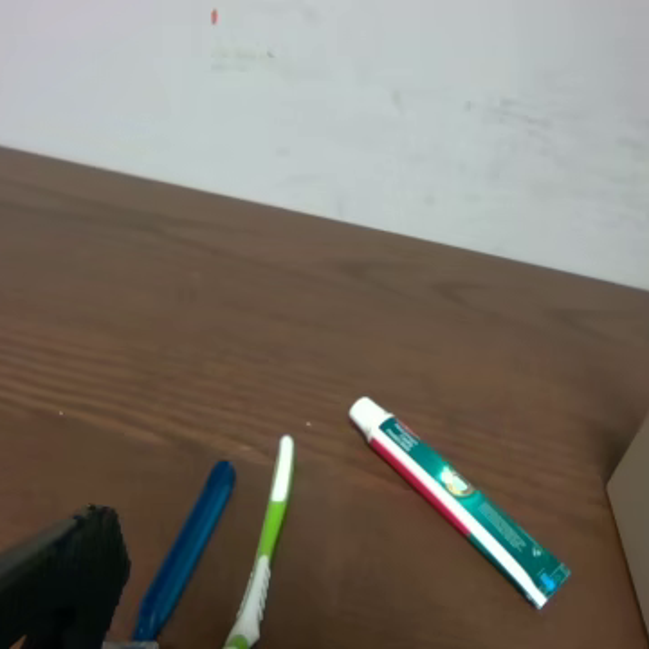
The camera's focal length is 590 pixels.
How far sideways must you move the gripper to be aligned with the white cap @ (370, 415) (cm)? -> Left by 1.0 cm
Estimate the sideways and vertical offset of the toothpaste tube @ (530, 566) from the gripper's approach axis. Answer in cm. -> Right by 7.0 cm; down by 15.9 cm
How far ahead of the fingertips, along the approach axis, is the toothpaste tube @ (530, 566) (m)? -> 0.134 m
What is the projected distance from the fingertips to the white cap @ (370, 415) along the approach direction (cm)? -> 21.2 cm
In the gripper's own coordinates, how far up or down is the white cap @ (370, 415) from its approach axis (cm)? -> Down by 12.4 cm
